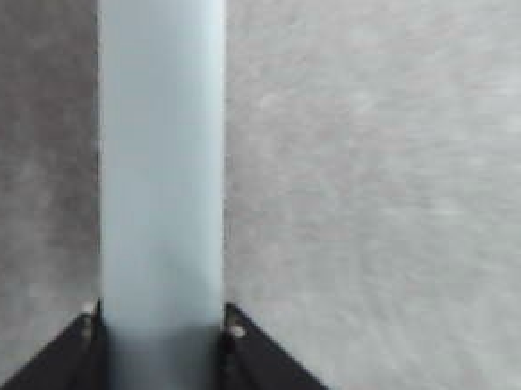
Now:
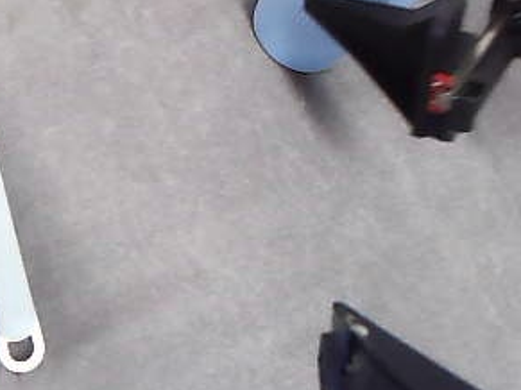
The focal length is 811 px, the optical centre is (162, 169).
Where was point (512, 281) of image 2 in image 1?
out of view
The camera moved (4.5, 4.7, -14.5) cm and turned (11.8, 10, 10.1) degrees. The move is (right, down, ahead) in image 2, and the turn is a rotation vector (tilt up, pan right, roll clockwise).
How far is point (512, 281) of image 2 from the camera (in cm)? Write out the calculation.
In image 1: out of view, so can't triangulate
Estimated depth ≈ 43.6 cm
